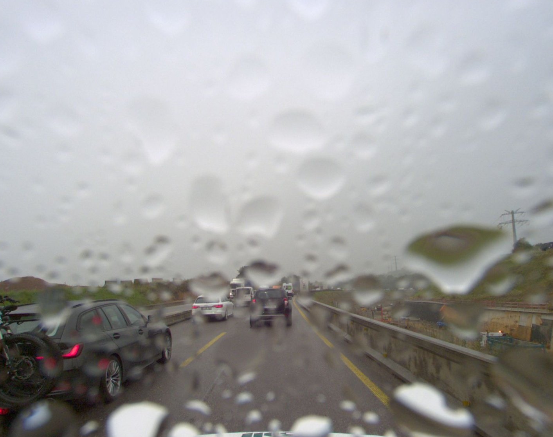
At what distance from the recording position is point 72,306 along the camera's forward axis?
4.79 m

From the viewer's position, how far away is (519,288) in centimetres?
7281

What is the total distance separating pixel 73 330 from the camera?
13.8 feet

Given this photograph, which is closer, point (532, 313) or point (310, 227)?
point (310, 227)

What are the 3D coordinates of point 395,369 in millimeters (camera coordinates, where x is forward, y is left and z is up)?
(6564, -2145, -2674)

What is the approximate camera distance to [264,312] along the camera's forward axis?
1500cm

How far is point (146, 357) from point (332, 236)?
4704cm

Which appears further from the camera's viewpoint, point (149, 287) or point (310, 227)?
point (149, 287)

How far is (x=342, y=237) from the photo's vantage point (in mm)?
52330

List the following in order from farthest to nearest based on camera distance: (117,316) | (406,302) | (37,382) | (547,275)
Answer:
(547,275), (406,302), (117,316), (37,382)

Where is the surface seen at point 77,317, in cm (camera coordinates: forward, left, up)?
(425, 234, -114)

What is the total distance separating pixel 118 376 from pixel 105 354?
512mm

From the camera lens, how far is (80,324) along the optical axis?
4.70 metres

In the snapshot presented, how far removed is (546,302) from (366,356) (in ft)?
189

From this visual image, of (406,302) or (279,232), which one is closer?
(406,302)

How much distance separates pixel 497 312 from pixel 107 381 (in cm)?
7683

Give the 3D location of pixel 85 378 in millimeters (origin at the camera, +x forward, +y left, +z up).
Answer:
(3993, 2170, -1770)

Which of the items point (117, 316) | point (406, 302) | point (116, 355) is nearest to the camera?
point (116, 355)

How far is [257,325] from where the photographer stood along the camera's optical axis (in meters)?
15.1

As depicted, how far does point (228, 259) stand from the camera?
1899 cm

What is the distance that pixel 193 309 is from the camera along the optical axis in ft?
60.4

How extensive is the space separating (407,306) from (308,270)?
46.0 meters

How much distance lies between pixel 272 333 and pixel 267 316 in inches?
28.9
